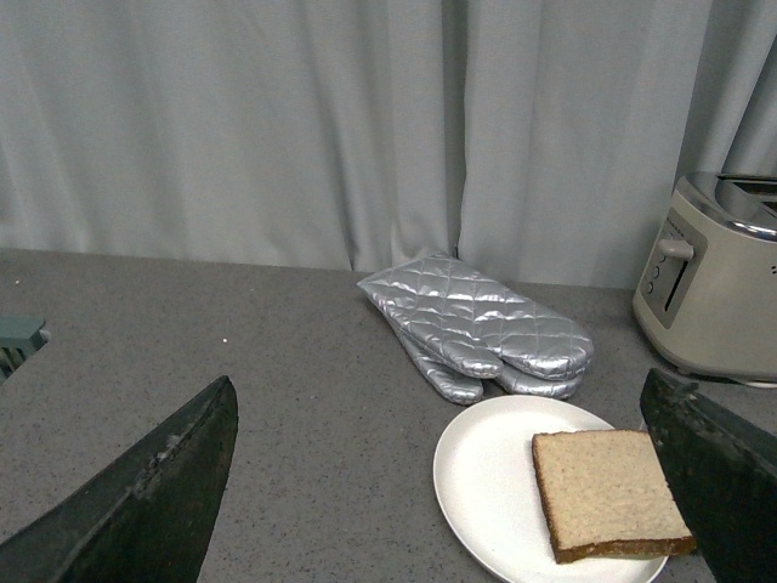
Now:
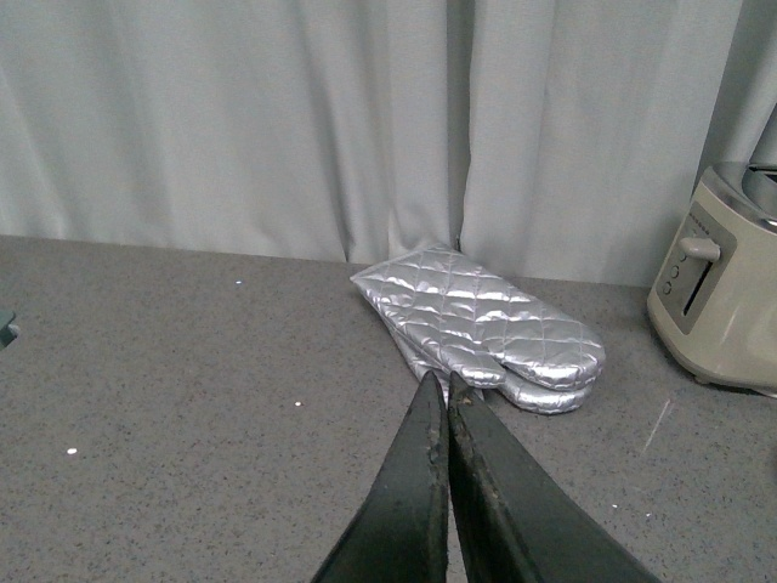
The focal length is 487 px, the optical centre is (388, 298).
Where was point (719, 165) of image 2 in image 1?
[692, 175]
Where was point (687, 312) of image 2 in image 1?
[668, 308]
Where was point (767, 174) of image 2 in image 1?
[735, 182]
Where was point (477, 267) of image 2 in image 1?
[475, 272]
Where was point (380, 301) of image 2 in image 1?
[385, 304]
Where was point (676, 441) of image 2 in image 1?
hidden
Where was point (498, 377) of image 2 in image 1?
[496, 367]
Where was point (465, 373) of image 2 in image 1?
[466, 365]
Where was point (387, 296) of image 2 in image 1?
[392, 299]
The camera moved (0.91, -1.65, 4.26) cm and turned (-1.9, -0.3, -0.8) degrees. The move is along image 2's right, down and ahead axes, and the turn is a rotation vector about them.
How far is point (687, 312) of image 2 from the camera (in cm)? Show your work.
Same point in image 1: (668, 308)
Lens distortion: small
Corrected for the turn = (668, 308) rotated by (1.9, 0.3, 0.8) degrees = (671, 296)
Disparity in x = 671 − 687 = -16 px
Pixels from centre = 671 − 388 = 283 px
Depth = (focal length × move right − pixels from centre × move ahead) / disparity = (487 × 0.91 − 283 × 4.26) / (-16) = (443.17 − 1205.58) / (-16) = -762.41 / (-16) = 47.7 cm
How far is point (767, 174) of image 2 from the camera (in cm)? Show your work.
Same point in image 1: (735, 182)
Lens distortion: small
Corrected for the turn = (735, 182) rotated by (1.9, 0.3, 0.8) degrees = (744, 169)
Disparity in x = 744 − 767 = -23 px
Pixels from centre = 744 − 388 = 356 px
Depth = (focal length × move right − pixels from centre × move ahead) / disparity = (487 × 0.91 − 356 × 4.26) / (-23) = (443.17 − 1516.56) / (-23) = -1073.39 / (-23) = 46.7 cm
